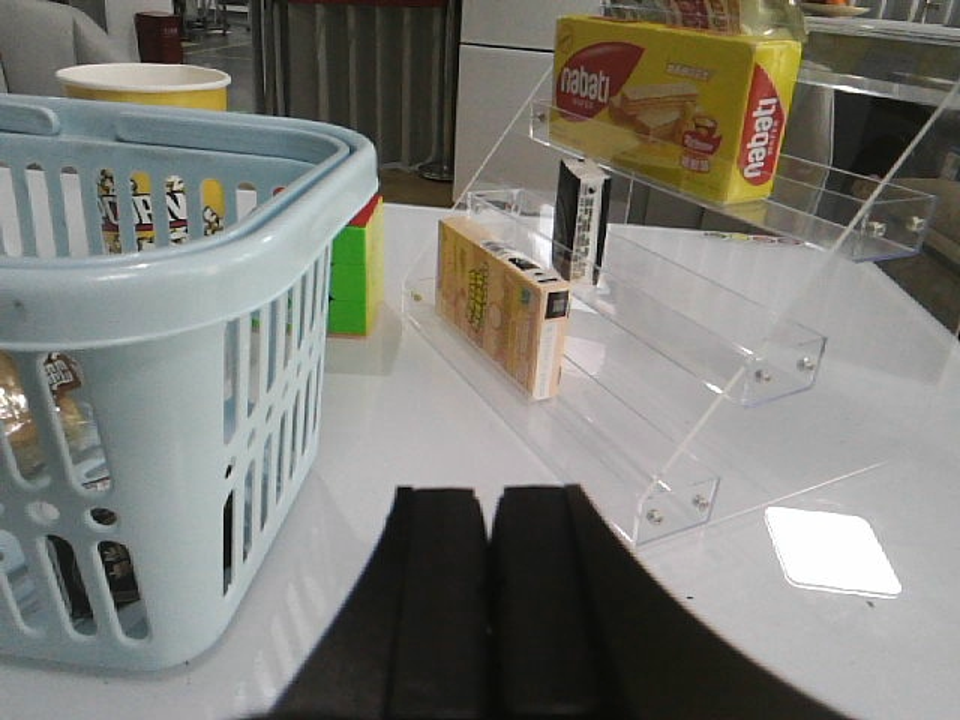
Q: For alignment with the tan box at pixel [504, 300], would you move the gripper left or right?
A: Right
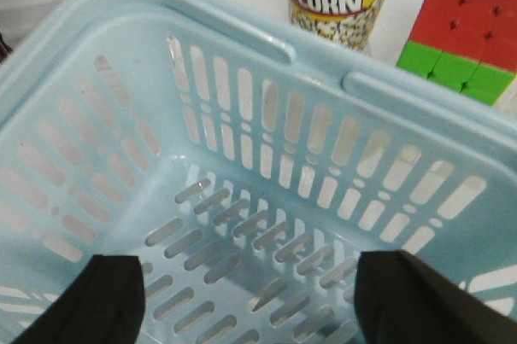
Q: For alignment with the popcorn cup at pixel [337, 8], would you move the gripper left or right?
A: Right
